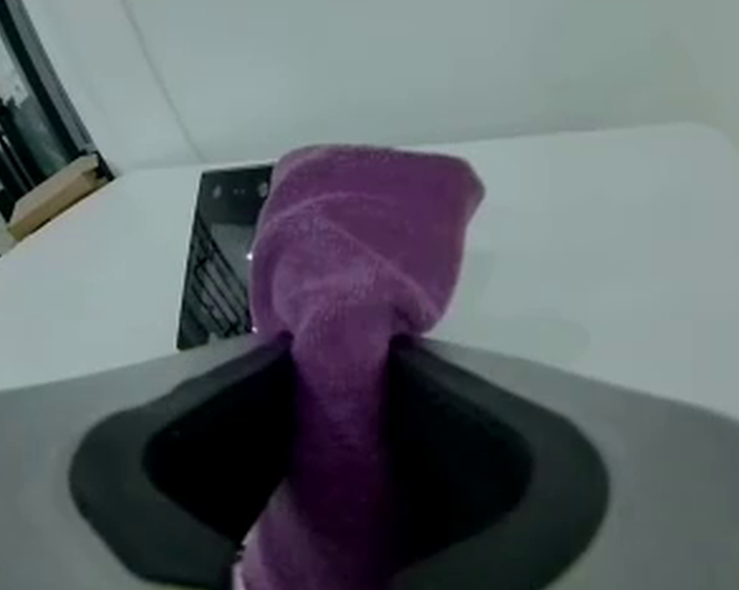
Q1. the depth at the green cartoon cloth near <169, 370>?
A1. Green cartoon cloth not visible

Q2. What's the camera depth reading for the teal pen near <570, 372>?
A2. Can't see any teal pen

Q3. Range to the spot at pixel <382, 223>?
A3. 4.3 inches

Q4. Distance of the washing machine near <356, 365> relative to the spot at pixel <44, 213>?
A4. No washing machine in view

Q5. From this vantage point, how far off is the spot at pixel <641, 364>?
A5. 6.9 inches

